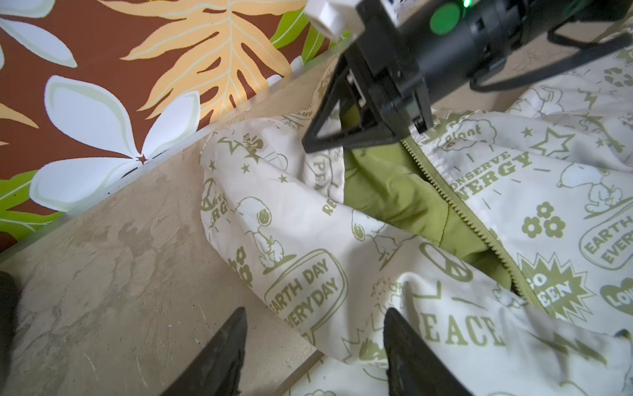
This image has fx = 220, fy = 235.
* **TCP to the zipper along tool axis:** 148 millimeters
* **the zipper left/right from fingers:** right 97 millimeters
